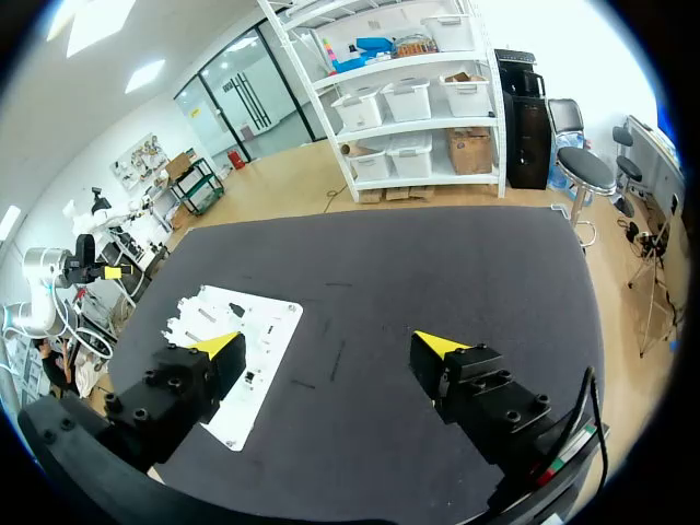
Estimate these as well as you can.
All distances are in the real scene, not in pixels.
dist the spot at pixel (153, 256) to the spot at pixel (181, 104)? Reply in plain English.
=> Estimated: 2.66 m.
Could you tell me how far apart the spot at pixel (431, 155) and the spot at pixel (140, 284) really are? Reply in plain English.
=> ~3.18 m
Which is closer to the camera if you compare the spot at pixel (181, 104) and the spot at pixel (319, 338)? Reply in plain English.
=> The spot at pixel (319, 338) is in front.
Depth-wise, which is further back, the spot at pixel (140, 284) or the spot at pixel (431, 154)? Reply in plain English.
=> It would be the spot at pixel (140, 284).
